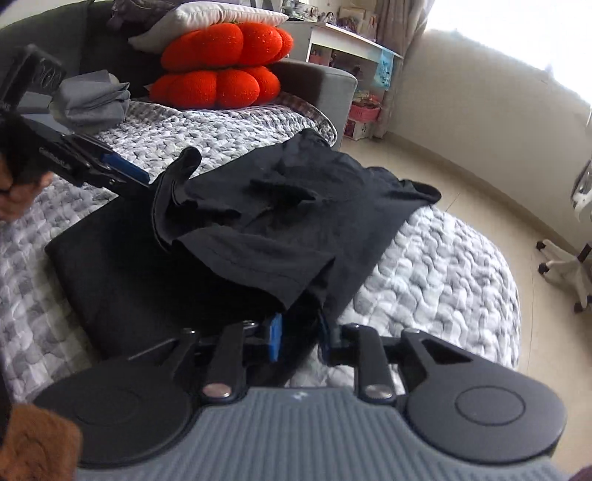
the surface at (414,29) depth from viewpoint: 1.4 m
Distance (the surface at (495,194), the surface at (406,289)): 2.0 m
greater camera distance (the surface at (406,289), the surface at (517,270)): the surface at (517,270)
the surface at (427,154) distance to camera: 1.9 m
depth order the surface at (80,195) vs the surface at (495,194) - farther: the surface at (495,194)
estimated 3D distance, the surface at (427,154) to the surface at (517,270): 1.2 m
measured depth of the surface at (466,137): 1.6 m
